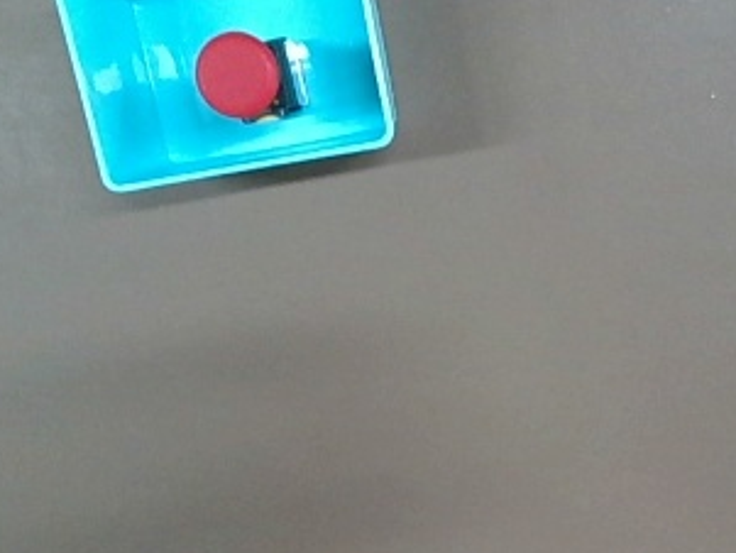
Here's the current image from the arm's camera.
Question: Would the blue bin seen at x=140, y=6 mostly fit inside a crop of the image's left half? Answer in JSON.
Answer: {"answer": "yes"}

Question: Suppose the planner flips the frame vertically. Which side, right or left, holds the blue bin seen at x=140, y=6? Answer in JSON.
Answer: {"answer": "left"}

